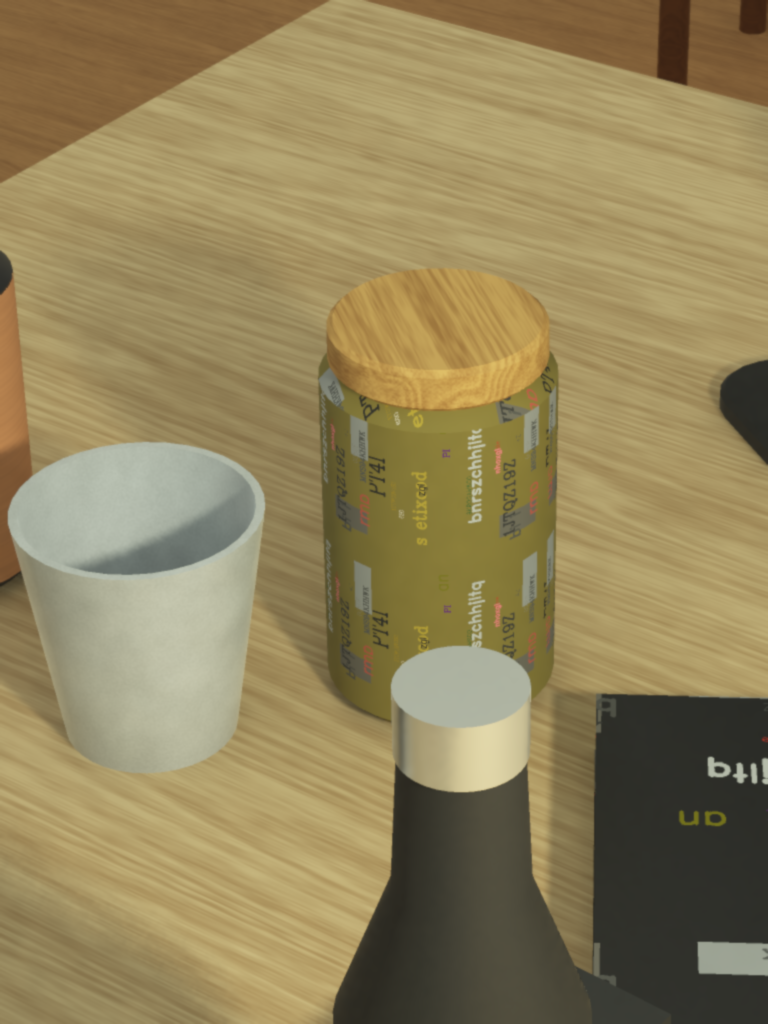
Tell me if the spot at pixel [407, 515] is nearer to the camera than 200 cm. Yes
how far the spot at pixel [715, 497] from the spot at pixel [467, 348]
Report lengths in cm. Estimated: 21.7 cm.
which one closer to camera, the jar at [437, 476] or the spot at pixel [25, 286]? The jar at [437, 476], it seems.
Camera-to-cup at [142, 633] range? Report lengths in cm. About 95.0 cm.
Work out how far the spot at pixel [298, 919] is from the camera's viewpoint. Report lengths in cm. I'd say 92.7 cm.
